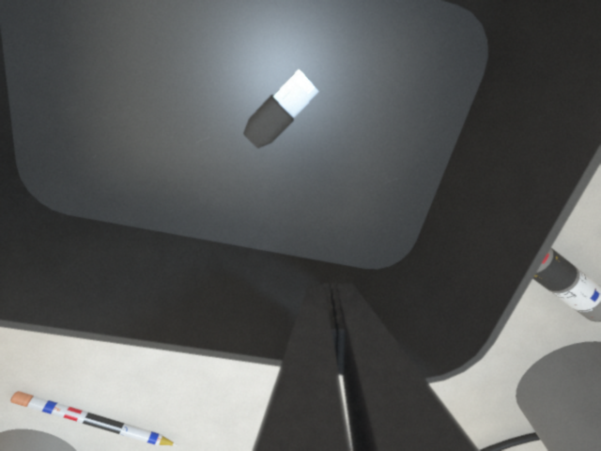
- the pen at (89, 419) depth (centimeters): 23.1
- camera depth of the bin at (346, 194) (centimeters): 17.2
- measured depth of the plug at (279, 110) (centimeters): 14.2
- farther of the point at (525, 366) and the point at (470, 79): point at (525, 366)
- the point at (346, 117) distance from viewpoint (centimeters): 15.7
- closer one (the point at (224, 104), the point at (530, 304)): point at (224, 104)
